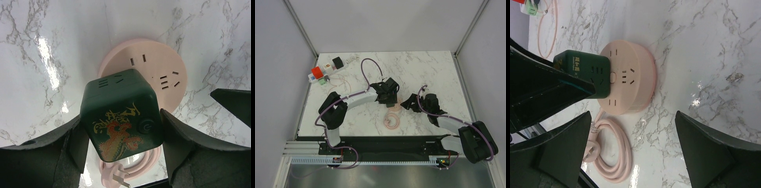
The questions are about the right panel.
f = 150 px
Prompt: Is the dark green cube plug at (585, 74) less than 10 centimetres from the camera? Return a boolean.
Response: False

Prompt: What distance separates the round pink disc at (627, 78) from the camera?
Response: Roughly 18.7 centimetres.

Prompt: What is the depth value of the spot at (738, 6)?
Response: Close to 13.4 centimetres.

Prompt: Distance of the spot at (612, 179) from the lens?
Response: Estimated at 25.7 centimetres.

